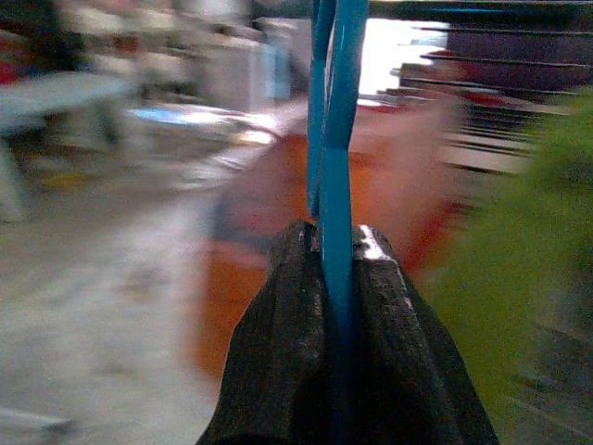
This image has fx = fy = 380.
**Question:** Tell me the distance from the viewpoint to point [373, 323]. Measure in inches. Reply in plain English.
**Answer:** Its depth is about 2.4 inches.

**Question:** Does point [136, 398] appear closer to the camera than point [323, 327] in this picture?
**Answer:** no

**Question:** How far does point [384, 296] lie from the point of view of this shot (inches)? Reply in plain English.
**Answer:** 2.6 inches, roughly.

**Question:** Camera distance of point [417, 322] (inches)? Reply in plain English.
**Answer:** 2.4 inches or so.

**Question:** So how far is point [136, 398] from point [384, 296] (inches)? Reply in plain English.
**Answer:** roughly 38.8 inches

